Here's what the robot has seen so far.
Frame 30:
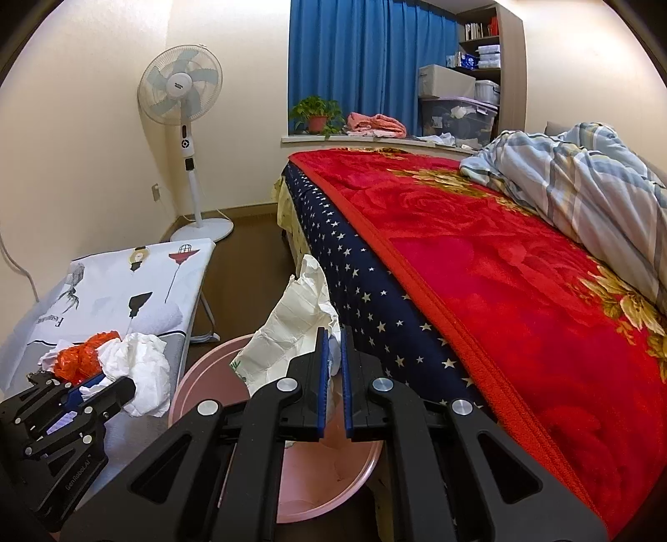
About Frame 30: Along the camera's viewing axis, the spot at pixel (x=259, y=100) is 122.0 centimeters out.
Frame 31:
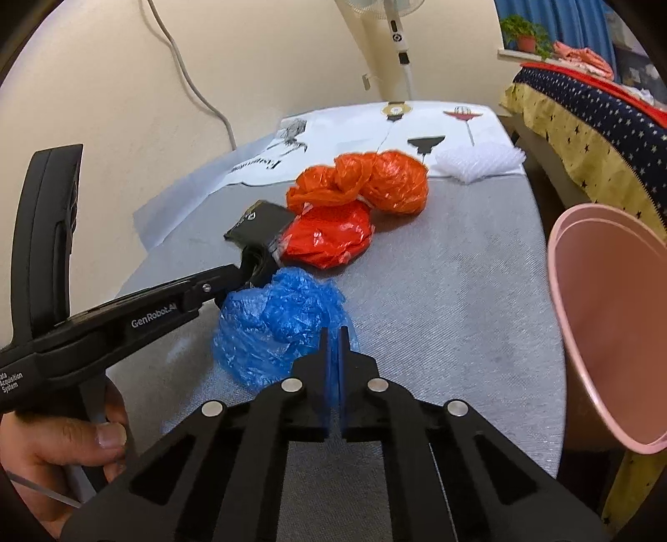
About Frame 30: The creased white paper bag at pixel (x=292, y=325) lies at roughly 15.9 centimeters from the camera.
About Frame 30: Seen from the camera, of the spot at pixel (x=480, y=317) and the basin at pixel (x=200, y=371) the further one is the basin at pixel (x=200, y=371).
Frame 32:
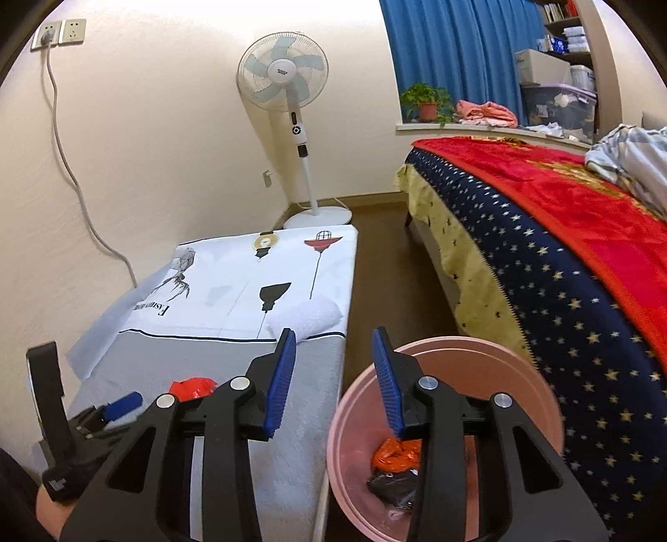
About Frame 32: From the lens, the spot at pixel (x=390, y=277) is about 101.7 centimeters away.
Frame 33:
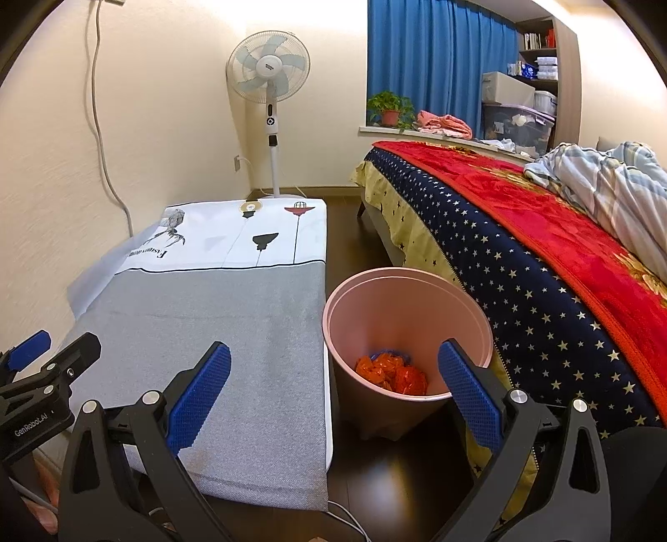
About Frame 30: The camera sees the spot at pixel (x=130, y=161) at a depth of 80.0 centimeters.
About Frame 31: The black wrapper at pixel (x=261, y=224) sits 25.6 centimeters from the camera.
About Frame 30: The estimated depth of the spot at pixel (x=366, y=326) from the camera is 26.6 centimeters.
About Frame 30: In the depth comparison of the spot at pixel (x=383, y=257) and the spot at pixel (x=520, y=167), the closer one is the spot at pixel (x=383, y=257).
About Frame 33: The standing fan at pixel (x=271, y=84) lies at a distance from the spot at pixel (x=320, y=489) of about 152.4 centimeters.
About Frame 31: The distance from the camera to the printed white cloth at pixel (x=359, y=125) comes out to 42.5 centimeters.
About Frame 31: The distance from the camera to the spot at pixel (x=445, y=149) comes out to 27.8 centimeters.
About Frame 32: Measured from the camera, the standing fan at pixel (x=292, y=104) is 108.1 centimeters away.
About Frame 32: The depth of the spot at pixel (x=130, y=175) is 43.3 centimeters.
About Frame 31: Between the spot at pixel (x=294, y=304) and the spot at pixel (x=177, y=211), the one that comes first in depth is the spot at pixel (x=294, y=304).
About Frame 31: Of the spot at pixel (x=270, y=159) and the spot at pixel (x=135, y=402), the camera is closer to the spot at pixel (x=135, y=402).
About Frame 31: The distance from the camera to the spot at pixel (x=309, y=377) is 8.1 centimeters.
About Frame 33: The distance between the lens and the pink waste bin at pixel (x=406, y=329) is 48.4 centimeters.
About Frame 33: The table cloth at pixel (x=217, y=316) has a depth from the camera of 33.5 centimeters.
